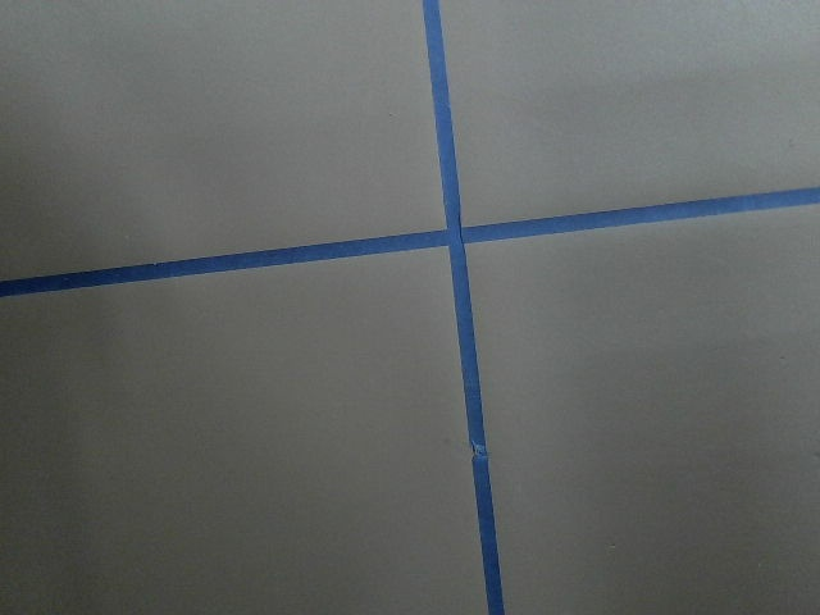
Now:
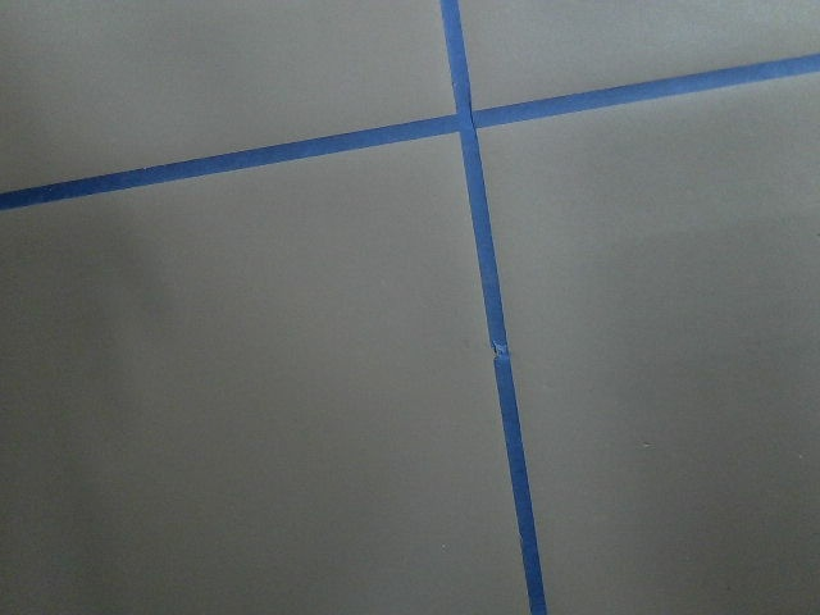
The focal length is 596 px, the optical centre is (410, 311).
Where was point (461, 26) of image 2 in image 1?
[455, 150]
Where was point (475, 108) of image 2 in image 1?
[464, 225]
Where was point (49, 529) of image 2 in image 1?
[44, 595]
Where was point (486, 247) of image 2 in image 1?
[469, 353]
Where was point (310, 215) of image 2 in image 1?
[306, 315]
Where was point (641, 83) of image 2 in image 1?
[619, 210]
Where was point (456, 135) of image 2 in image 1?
[445, 248]
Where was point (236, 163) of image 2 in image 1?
[240, 263]
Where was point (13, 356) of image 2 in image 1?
[21, 430]
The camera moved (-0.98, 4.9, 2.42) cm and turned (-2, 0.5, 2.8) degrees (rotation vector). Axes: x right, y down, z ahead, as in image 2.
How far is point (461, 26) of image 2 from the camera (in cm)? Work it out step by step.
Same point in image 1: (455, 150)
Lens distortion: small
Corrected for the turn = (455, 150) rotated by (2, -0.5, -2.8) degrees = (442, 126)
Shift in y = 126 − 26 = 100 px
Pixels from centre = 126 − 311 = -185 px
Depth = (focal length × move down − pixels from centre × move ahead) ÷ shift = (596 × 4.9 − (-185) × 2.42) ÷ 100 = (2920.4 − (-447.7)) ÷ 100 = 3368.1 ÷ 100 = 33.7 cm
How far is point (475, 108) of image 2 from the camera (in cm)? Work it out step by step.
Same point in image 1: (464, 225)
Lens distortion: small
Corrected for the turn = (464, 225) rotated by (2, -0.5, -2.8) degrees = (454, 201)
Shift in y = 201 − 108 = 93 px
Pixels from centre = 201 − 311 = -110 px
Depth = (focal length × move down − pixels from centre × move ahead) ÷ shift = (596 × 4.9 − (-110) × 2.42) ÷ 93 = (2920.4 − (-266.2)) ÷ 93 = 3186.6 ÷ 93 = 34.3 cm
